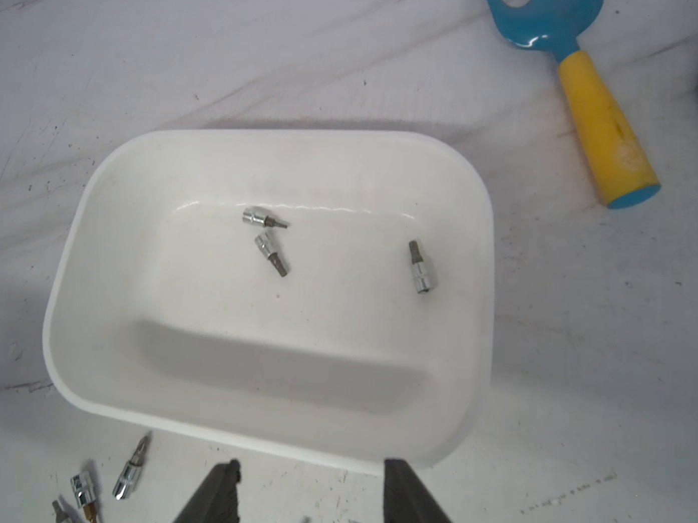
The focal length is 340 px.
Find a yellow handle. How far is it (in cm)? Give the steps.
Location: (625, 176)
Edges: (569, 55), (635, 203)
Span in the image = √((635 − 569)² + (203 − 55)²) = 162 px
True span ≈ 10.3 cm
Depth = focal length × true span ÷ span in the image = 340 × 10.3 ÷ 162 = 21.6 cm
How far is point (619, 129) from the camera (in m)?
0.20
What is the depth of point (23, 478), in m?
0.25
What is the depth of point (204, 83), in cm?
31.0
